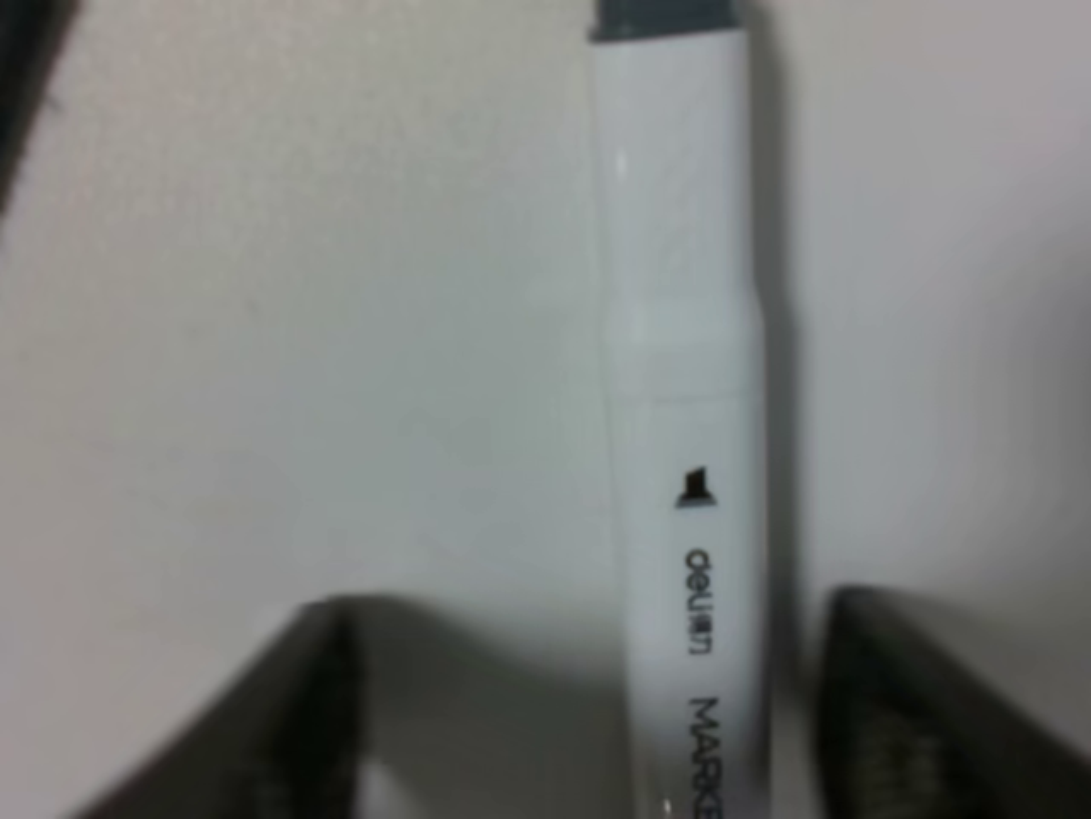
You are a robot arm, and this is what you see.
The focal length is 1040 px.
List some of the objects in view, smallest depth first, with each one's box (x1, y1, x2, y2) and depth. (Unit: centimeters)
- black object: [817, 589, 1091, 819], 9.5 cm
- white marker pen: [593, 0, 765, 819], 9.6 cm
- black object: [0, 0, 77, 206], 10.2 cm

